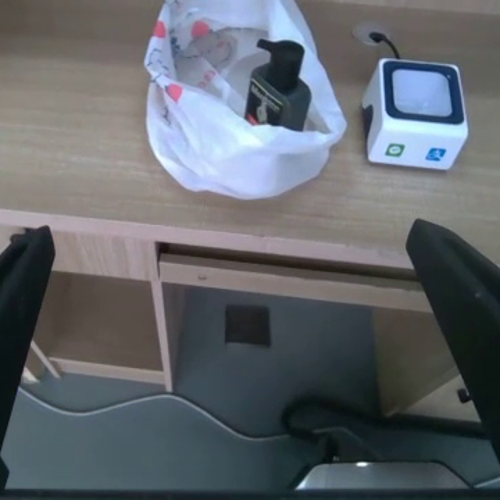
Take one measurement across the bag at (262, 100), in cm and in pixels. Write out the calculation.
Real size ≈ 21.4 cm
Edge pixels: (147, 100), (336, 100)
Size in pixels = 336 − 147 = 189 px
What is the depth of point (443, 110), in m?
0.501
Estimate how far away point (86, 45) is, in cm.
64.7
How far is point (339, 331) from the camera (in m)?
1.188
